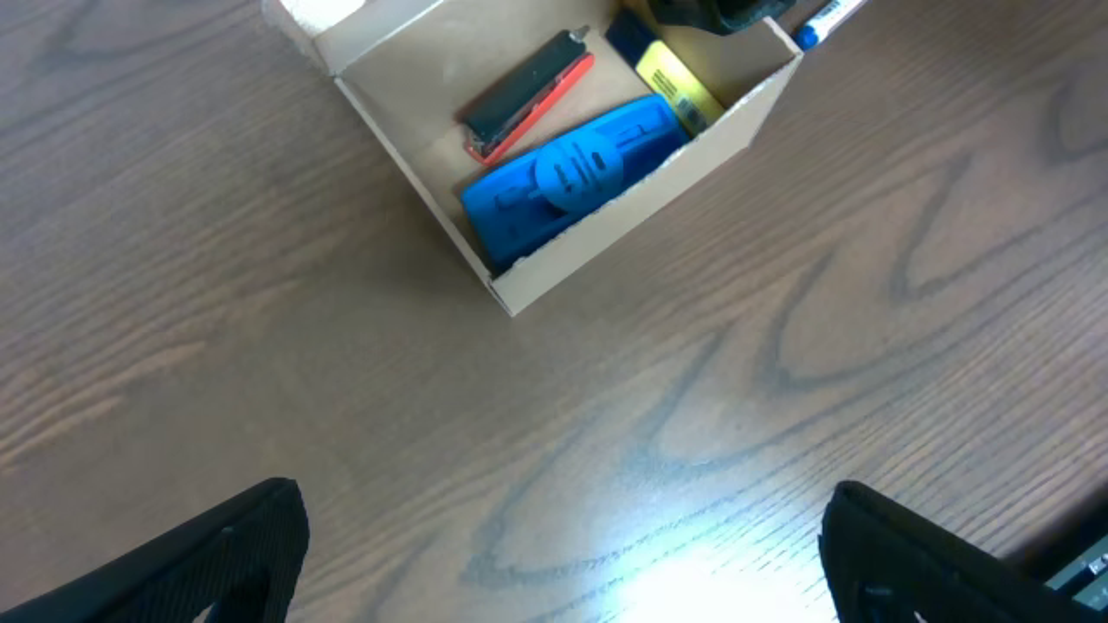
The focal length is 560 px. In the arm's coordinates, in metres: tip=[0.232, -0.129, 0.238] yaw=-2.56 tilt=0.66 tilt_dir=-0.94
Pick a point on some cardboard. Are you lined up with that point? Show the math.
Cardboard: pixel (412, 61)
Where the gripper would land, going straight down: (570, 451)
Offset right in the picture ≈ -0.086 m
Offset up in the picture ≈ 0.209 m
Picture right, in the arm's axes = (cos(yaw), sin(yaw)) = (cos(-2.56), sin(-2.56)) = (-0.836, -0.549)
Picture up, in the arm's axes = (-sin(yaw), cos(yaw)) = (0.549, -0.836)
Move = offset right × picture right + offset up × picture up = -0.086 × (-0.836, -0.549) + 0.209 × (0.549, -0.836) = (0.187, -0.128) m
New position = tip + move = (0.232, -0.129) + (0.187, -0.128) = (0.419, -0.257) m
Length of the move = √(0.187² + (-0.128)²) = 0.227 m
Lined up (within 0.02 m)? 0.227 ≥ 0.02, so no
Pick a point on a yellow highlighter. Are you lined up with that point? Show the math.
Yellow highlighter: pixel (644, 51)
Where the gripper would land, going straight down: (570, 451)
Offset right in the picture ≈ 0.047 m
Offset up in the picture ≈ 0.252 m
Picture right, in the arm's axes = (cos(yaw), sin(yaw)) = (cos(-2.56), sin(-2.56)) = (-0.836, -0.549)
Picture up, in the arm's axes = (-sin(yaw), cos(yaw)) = (0.549, -0.836)
Move = offset right × picture right + offset up × picture up = 0.047 × (-0.836, -0.549) + 0.252 × (0.549, -0.836) = (0.099, -0.236) m
New position = tip + move = (0.232, -0.129) + (0.099, -0.236) = (0.331, -0.365) m
Length of the move = √(0.099² + (-0.236)²) = 0.256 m
Lined up (within 0.02 m)? 0.256 ≥ 0.02, so no
